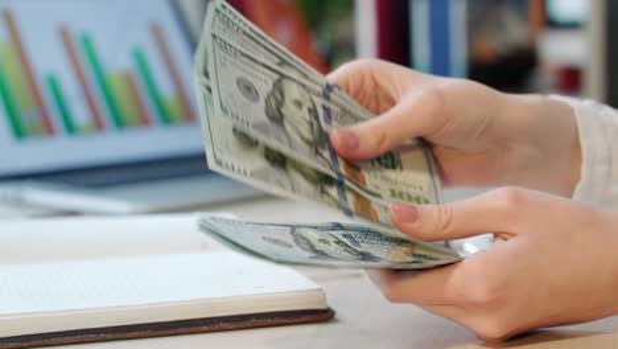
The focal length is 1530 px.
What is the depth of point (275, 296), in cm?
86.8
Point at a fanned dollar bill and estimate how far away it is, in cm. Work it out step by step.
Position in the image: (326, 245)
Edge pixels: (200, 226), (458, 258)
Size in pixels = √((458 − 200)² + (258 − 226)²) = 260 px
Physical size ≈ 14.0 cm
Depth = focal length × physical size ÷ size in pixels = 1530 × 14.0 ÷ 260 = 82.4 cm
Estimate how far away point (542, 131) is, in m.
1.044
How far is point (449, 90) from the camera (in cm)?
98.0
